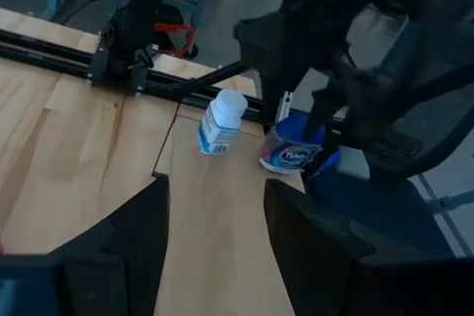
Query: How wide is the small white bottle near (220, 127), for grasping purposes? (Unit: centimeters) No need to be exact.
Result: 5 cm
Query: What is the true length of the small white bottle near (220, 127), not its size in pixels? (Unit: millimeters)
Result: 92 mm
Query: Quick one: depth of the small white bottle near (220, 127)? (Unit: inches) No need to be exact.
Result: 16 in
